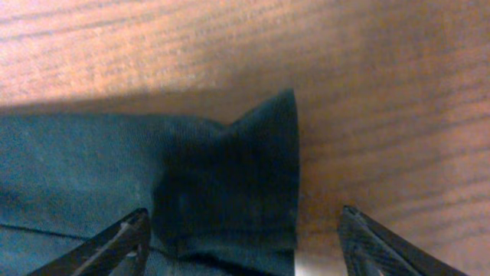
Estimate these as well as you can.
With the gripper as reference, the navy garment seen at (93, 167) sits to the left.
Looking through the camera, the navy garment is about 11.2 centimetres away.
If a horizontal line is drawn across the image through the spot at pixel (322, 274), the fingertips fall above it.
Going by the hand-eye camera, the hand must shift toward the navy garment up.
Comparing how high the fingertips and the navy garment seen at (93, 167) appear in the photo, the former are lower.
